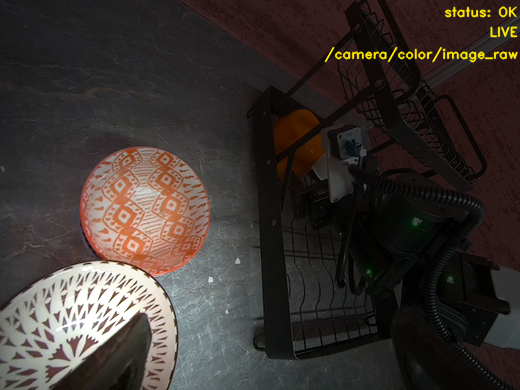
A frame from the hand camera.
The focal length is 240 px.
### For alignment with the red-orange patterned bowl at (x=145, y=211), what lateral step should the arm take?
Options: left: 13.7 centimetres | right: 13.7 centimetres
left: 13.7 centimetres

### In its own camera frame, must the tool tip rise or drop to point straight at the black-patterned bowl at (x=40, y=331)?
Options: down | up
down

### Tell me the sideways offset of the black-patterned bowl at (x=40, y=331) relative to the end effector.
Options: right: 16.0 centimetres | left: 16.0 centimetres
left: 16.0 centimetres

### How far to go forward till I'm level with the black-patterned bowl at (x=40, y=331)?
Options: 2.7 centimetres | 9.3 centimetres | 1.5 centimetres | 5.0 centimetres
5.0 centimetres

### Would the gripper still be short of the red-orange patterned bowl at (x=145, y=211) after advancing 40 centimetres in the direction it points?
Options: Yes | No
No

